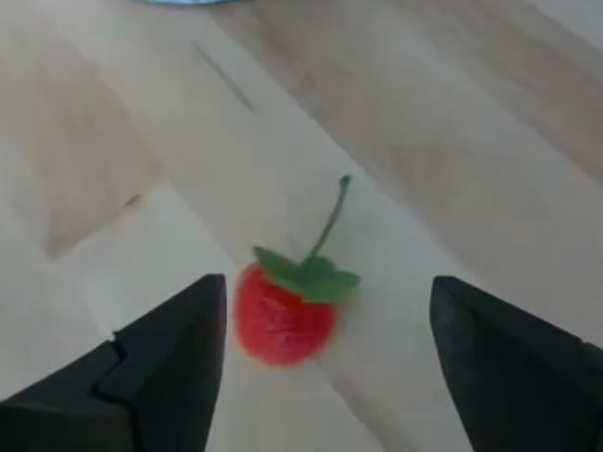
**Question:** nearer the camera? the small red strawberry at (282, 320) or pixel (188, 147)
A) the small red strawberry at (282, 320)
B) pixel (188, 147)
**Answer:** A

**Question:** nearer the camera? pixel (280, 319) or pixel (581, 127)
A) pixel (280, 319)
B) pixel (581, 127)
**Answer:** A

**Question:** Pixel (550, 246) is how far from the camera?
A) 26 cm
B) 49 cm
C) 8 cm
D) 14 cm
**Answer:** D

**Question:** Give me the depth of pixel (71, 195).
A) 8 cm
B) 16 cm
C) 4 cm
**Answer:** B

**Question:** How far is pixel (351, 407) from where the picture was taken?
A) 4 cm
B) 13 cm
C) 9 cm
D) 6 cm
**Answer:** B

**Question:** Could you estimate how far pixel (595, 140) is from the camera?
A) 10 cm
B) 15 cm
C) 23 cm
D) 6 cm
**Answer:** B

**Question:** In the actual world, pixel (71, 195) is how far from the small red strawberry at (282, 320)?
A) 8 cm
B) 18 cm
C) 4 cm
**Answer:** A

